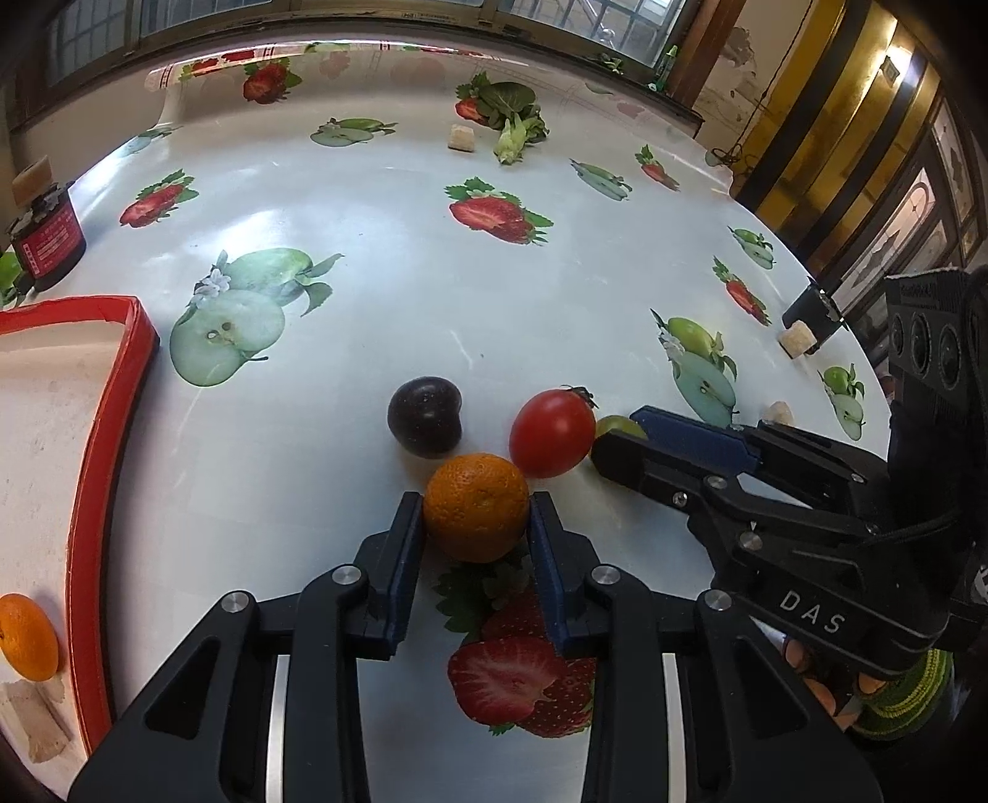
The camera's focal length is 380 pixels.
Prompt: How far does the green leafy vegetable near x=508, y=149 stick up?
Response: It stands 0.029m high.

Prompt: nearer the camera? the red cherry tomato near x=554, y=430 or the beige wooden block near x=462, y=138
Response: The red cherry tomato is the nearer one.

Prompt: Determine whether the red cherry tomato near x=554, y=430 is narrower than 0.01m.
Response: nope

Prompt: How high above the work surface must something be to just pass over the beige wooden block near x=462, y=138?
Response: It reaches 0.020m.

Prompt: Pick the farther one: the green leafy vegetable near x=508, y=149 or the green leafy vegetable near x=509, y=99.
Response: The green leafy vegetable near x=509, y=99.

